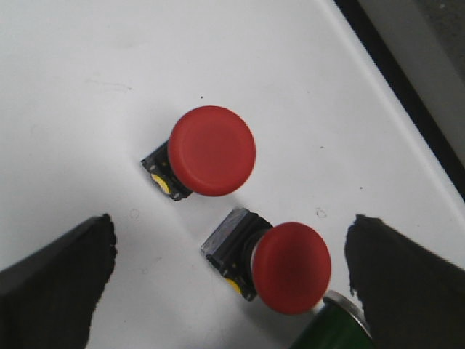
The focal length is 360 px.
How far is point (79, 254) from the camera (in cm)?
8.9
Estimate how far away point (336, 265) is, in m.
0.253
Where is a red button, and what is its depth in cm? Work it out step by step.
Location: (211, 145)
Edge pixels: (211, 106), (211, 195)
Apparent span = 195 - 106 = 89 px
Real span ≈ 3.8 cm
Depth = focal length × real span / apparent span = 360 × 3.8 / 89 = 15.4 cm
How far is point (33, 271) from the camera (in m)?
0.074
